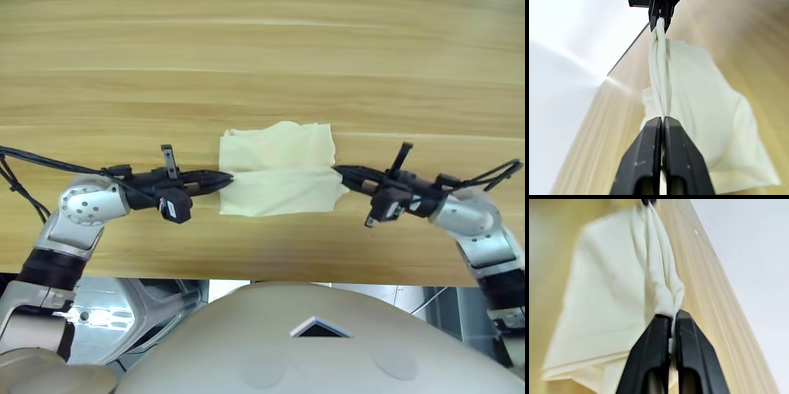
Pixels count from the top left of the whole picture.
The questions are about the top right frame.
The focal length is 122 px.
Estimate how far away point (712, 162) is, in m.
0.134
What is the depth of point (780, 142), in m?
0.112
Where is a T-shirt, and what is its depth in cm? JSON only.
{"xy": [703, 117], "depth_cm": 15.5}
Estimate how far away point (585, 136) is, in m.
0.563
